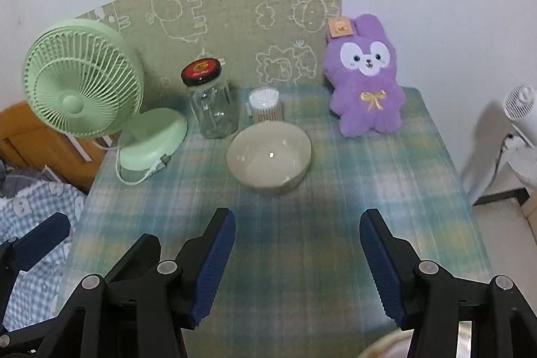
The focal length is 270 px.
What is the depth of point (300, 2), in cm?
44.8
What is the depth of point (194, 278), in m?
0.071
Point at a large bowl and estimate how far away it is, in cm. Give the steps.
Location: (270, 154)
Opposite edges: (253, 188), (285, 122)
Size in the image = sqrt((285 - 253)**2 + (188 - 122)**2) = 73 px
Physical size ~ 11.2 cm
Distance = focal length * physical size / size in the image = 270 * 11.2 / 73 = 41.4 cm
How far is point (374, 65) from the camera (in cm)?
43.4
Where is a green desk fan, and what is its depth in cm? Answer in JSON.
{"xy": [82, 73], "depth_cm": 26.3}
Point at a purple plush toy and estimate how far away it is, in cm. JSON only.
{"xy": [368, 99], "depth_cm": 44.2}
